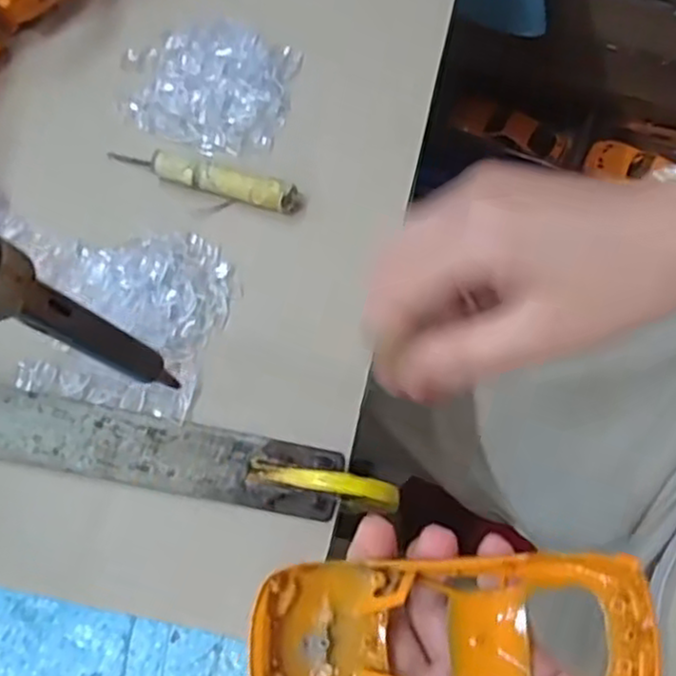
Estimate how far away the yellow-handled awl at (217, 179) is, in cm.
32.7
